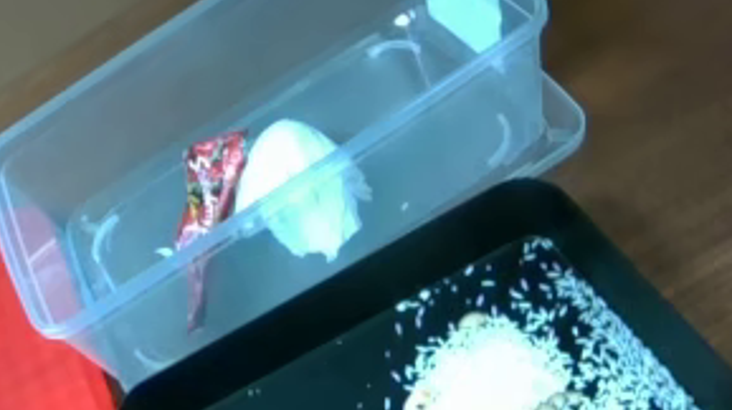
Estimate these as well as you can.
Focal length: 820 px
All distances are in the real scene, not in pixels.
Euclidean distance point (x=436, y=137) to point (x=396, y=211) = 54 mm
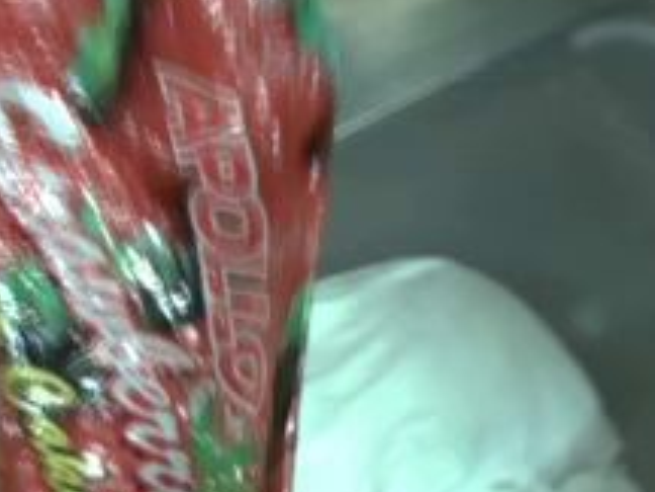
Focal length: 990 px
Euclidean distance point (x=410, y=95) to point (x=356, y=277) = 73 mm
